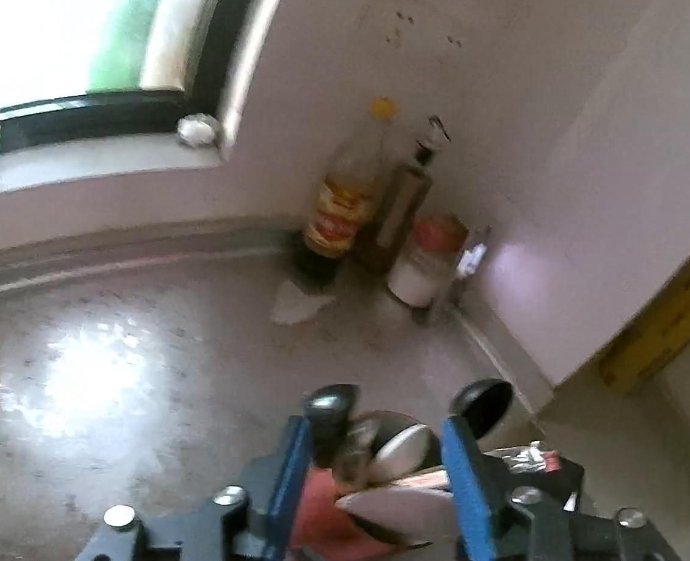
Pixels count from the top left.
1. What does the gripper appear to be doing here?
Reaching toward a bunch of kitchen utensils
2. how far behind the desk at (91, 357), depth-wise, is pixel (523, 90), in inches? No need to be exact. Spell it out.
five inches
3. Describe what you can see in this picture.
A gripper with blue-edged fingers reaches in from the bottom of the view, close to a bunch of kitchen utensils. Behind them, bottles and a jar with a red lid stand in the corner of a shiny grey counter. Pale walls rise around the counter, and there is a dark-framed window at the upper left.
4. Can you estimate how far pixel (523, 90) is from the desk at (91, 357), in inches? No need to be exact. Spell it out.
twenty-four inches
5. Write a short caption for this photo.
A gripper hovers by a cluster of utensils on a kitchen counter, with bottles and a jar in the corner.
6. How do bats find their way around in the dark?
Many bats make high-pitched sounds and listen for the echoes that bounce back from things around them.
